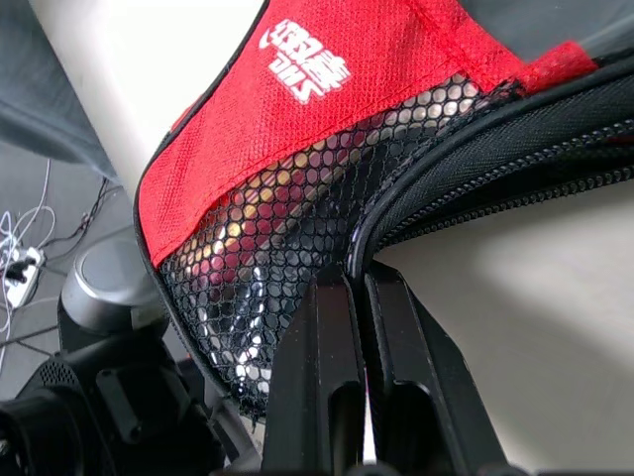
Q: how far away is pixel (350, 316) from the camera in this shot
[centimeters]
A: Roughly 7.2 centimeters from the viewpoint.
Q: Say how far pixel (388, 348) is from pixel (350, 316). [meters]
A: My estimate is 0.010 meters.
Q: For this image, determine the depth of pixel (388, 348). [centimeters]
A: Somewhere near 6.6 centimeters.
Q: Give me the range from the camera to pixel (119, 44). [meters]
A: The camera is 0.211 meters from pixel (119, 44).
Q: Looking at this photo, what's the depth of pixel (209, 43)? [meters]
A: 0.179 meters.
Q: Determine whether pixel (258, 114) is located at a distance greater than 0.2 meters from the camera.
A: no
